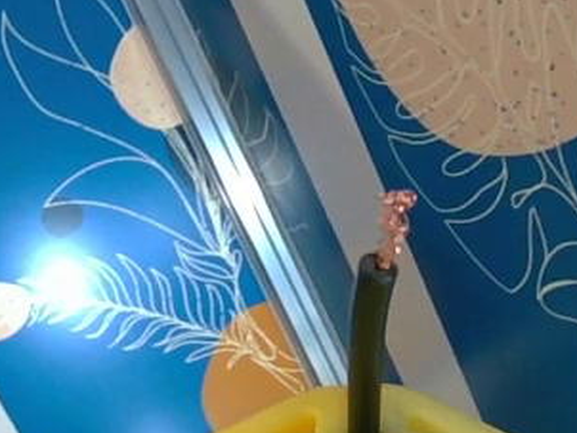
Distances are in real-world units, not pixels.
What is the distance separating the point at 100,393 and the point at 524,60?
0.519 metres

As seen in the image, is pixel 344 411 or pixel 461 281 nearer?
pixel 344 411

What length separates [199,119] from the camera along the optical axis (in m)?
0.714

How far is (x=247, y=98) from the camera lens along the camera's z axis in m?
0.664

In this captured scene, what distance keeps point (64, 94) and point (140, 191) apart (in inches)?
4.40

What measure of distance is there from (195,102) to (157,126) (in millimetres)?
45

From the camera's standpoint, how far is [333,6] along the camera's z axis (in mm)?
479

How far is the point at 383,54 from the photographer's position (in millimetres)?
455

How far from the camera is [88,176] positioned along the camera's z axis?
0.701 metres

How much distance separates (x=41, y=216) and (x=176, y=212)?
0.399ft

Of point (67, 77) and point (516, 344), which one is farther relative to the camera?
point (67, 77)

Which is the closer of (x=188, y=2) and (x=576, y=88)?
(x=576, y=88)

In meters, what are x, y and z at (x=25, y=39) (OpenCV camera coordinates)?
(-0.231, -0.158, 0.674)

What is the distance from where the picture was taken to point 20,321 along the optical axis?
68.4 centimetres

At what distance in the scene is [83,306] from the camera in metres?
0.705

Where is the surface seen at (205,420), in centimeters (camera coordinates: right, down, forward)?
(-7.9, 19.8, 75.6)

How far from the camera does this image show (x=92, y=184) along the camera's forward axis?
70.3 cm

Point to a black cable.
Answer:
[367,325]
